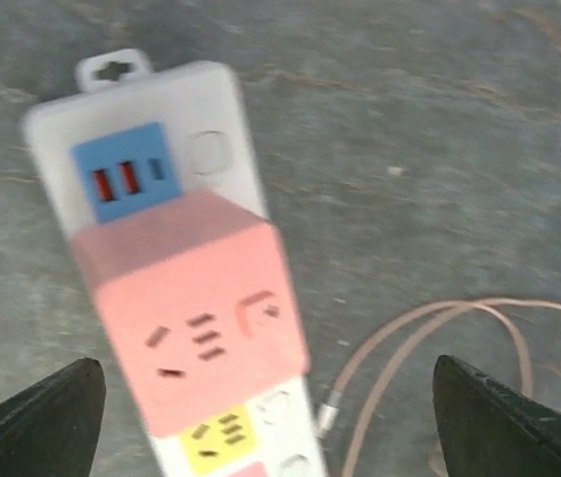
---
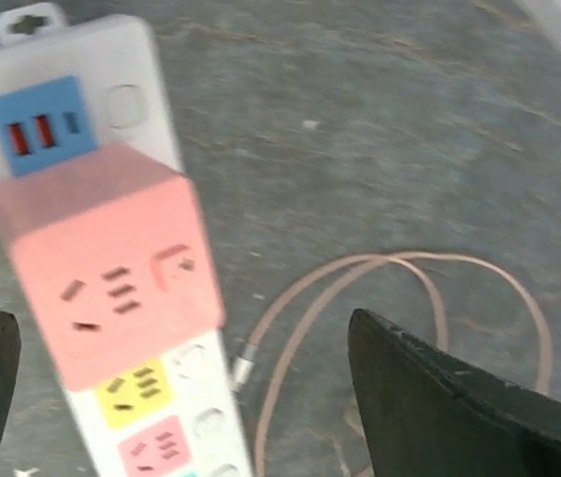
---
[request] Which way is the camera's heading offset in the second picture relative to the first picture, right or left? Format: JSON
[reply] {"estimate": "right"}
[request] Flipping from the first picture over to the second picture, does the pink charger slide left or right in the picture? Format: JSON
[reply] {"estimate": "left"}
